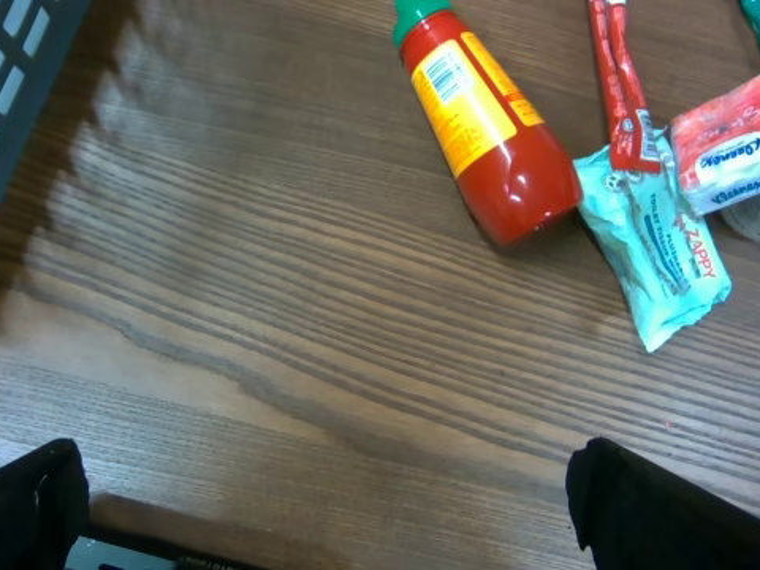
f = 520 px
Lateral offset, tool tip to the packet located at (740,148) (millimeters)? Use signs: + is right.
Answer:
226
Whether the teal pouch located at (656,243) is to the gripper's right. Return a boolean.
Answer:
True
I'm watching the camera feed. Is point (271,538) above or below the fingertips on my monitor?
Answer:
Below
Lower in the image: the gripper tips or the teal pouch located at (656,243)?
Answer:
The gripper tips
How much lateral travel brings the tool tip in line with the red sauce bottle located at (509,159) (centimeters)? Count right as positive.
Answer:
9.7
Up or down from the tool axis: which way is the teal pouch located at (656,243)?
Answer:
down
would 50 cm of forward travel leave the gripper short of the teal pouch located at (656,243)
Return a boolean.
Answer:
False
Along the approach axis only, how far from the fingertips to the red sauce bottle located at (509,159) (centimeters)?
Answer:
21.5
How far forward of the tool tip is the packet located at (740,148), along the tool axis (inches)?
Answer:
8.6
